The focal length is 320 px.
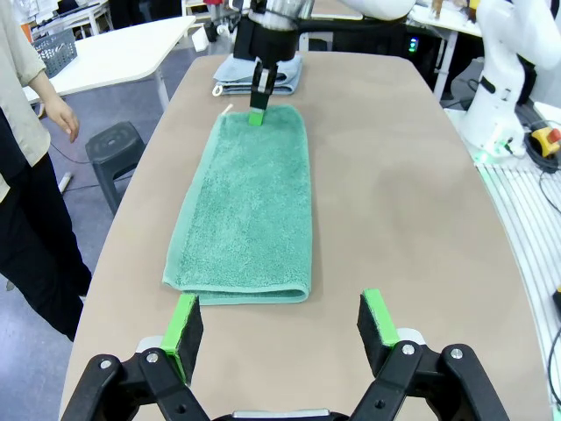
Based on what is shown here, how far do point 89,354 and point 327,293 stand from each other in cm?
29.8

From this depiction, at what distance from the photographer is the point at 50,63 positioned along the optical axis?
0.886m

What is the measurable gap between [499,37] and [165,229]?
804 mm

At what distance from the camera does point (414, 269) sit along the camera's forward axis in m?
0.375

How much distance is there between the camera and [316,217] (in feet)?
1.417

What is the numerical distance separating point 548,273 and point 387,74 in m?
0.601

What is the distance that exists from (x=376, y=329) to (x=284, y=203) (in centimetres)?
33.8

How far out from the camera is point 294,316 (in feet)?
1.131

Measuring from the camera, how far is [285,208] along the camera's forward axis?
1.430 ft

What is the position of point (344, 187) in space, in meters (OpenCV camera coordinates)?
(0.095, -0.043, 0.464)

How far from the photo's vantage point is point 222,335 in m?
0.332

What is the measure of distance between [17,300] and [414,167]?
1910mm

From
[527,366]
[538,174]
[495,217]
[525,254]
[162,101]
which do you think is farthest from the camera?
[162,101]

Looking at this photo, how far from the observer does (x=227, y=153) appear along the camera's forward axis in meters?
0.512

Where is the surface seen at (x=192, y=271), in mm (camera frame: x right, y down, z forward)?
(-107, 67, 377)

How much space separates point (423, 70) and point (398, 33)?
1003 millimetres

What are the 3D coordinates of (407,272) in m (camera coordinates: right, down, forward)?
(0.159, 0.070, 0.373)

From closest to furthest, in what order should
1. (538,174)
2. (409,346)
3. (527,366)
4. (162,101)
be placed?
(409,346) < (527,366) < (538,174) < (162,101)

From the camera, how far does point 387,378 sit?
0.082 metres

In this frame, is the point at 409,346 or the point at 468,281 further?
the point at 468,281

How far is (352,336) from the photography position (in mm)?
327

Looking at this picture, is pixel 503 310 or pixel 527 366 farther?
pixel 503 310

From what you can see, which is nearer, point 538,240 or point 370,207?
point 370,207
